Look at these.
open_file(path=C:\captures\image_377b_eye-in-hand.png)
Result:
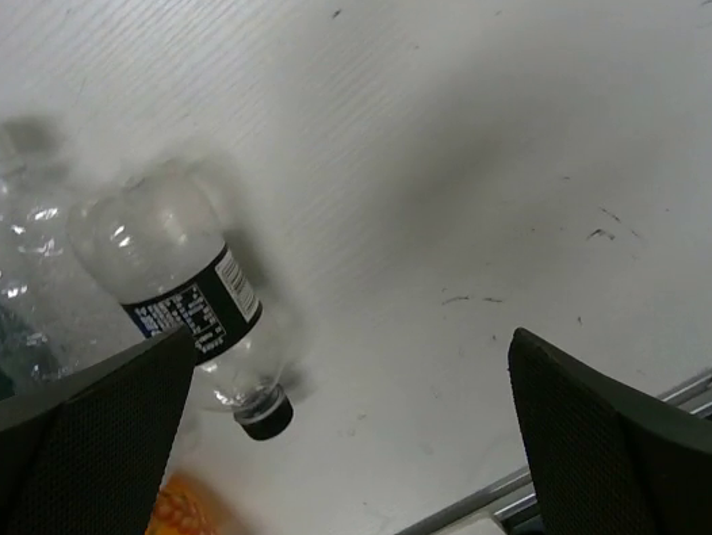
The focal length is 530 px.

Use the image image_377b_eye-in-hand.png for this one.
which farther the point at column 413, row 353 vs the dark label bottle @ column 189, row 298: The point at column 413, row 353.
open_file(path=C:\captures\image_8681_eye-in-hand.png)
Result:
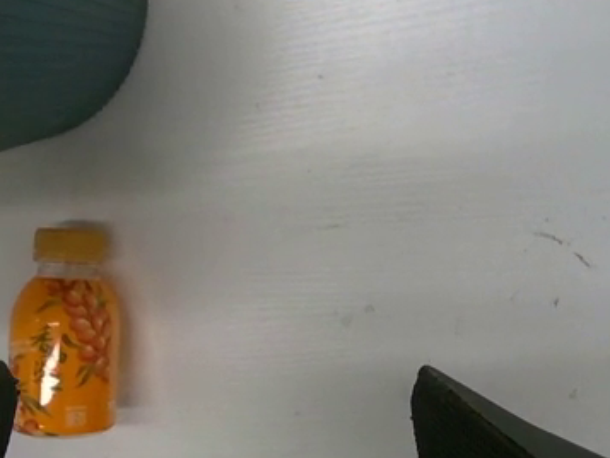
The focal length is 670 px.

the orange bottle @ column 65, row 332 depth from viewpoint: 35.5 centimetres.
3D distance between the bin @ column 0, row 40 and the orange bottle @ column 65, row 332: 19.0 centimetres.
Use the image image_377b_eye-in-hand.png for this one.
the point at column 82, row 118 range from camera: 25.8 centimetres.
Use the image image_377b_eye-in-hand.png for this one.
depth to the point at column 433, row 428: 34.9 centimetres.
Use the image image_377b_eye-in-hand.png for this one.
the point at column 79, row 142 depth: 26.3 centimetres.
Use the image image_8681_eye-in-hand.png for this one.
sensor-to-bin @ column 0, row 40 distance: 20.9 centimetres.
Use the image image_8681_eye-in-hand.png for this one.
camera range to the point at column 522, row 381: 38.5 centimetres.
